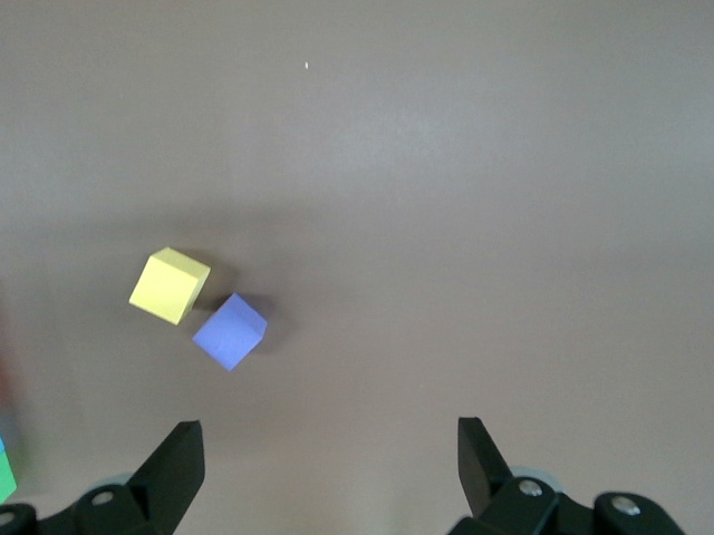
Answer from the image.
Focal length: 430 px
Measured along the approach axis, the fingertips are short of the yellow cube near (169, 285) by 0.34 meters.
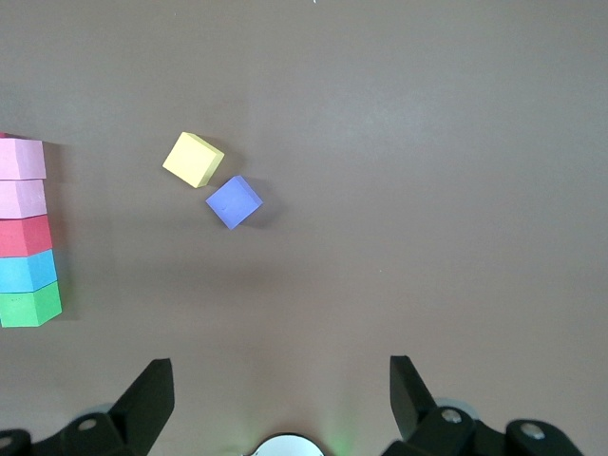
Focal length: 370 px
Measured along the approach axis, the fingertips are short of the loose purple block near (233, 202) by 0.41 meters.
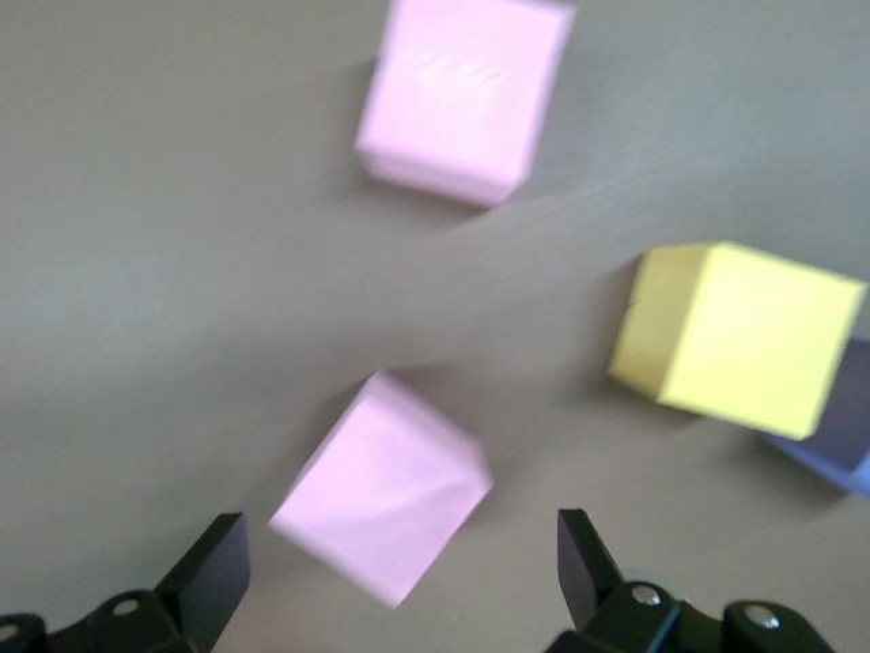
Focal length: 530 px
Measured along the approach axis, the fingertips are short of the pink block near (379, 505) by 0.04 meters.
